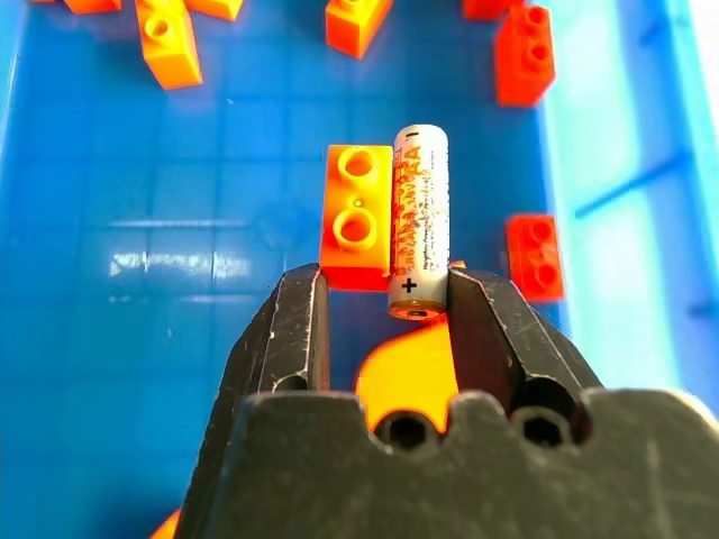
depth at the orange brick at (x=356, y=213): 3.9 inches.
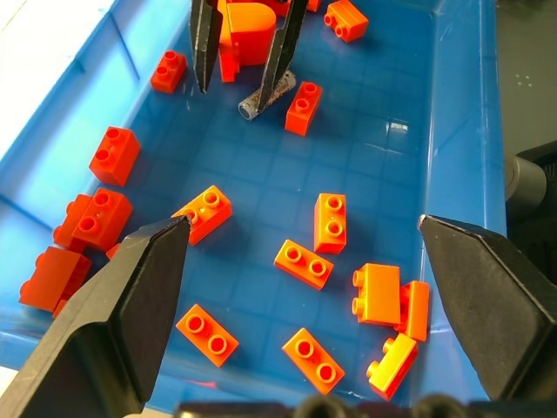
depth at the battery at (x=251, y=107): 9.0 inches.
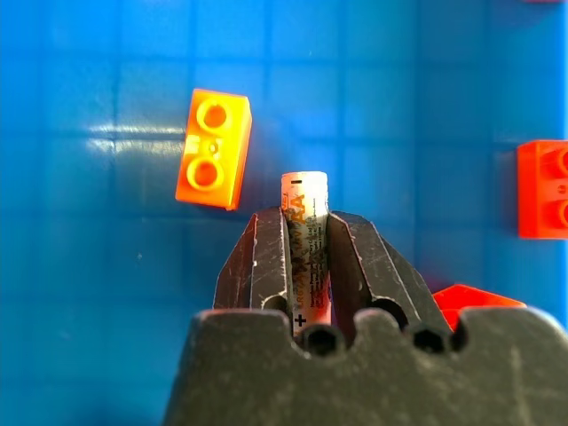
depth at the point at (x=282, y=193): 4.1 inches.
